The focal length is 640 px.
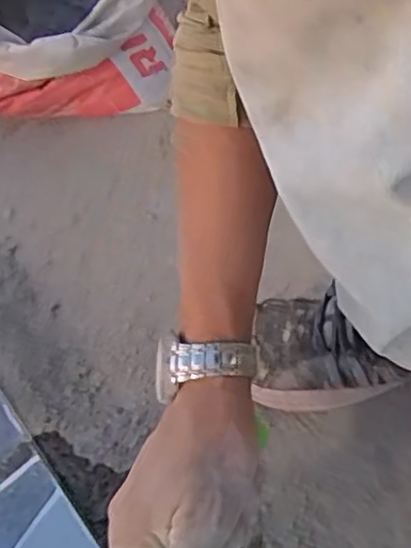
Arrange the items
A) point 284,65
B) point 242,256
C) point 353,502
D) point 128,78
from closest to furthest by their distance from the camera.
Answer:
point 284,65 → point 242,256 → point 353,502 → point 128,78

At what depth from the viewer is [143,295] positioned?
0.660 m

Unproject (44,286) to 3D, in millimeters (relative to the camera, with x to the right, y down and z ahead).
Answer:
(-160, 8, 688)

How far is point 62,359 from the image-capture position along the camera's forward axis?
63.1 cm

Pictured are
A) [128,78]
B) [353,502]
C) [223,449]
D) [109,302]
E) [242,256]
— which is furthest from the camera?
[128,78]

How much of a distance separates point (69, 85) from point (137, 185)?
153mm

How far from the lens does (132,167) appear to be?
770 millimetres

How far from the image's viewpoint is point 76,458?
55.6 cm

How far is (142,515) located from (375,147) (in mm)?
225

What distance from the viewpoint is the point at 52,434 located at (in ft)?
1.871

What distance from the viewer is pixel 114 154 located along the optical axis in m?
0.789

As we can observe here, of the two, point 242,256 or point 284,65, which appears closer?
point 284,65

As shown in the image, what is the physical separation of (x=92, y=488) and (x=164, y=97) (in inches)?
18.67

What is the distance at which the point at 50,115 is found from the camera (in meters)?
0.828

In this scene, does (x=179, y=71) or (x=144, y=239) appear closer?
(x=179, y=71)

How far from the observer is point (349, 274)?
0.389 m

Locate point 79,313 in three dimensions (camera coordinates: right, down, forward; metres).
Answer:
(-0.120, 0.034, 0.664)

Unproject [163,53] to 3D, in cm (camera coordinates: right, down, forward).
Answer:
(-5.5, -28.3, 80.2)

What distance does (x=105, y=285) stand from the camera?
2.241 feet

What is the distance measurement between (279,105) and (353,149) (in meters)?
0.050

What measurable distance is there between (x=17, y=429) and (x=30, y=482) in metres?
0.046

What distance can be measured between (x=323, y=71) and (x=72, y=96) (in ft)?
1.894
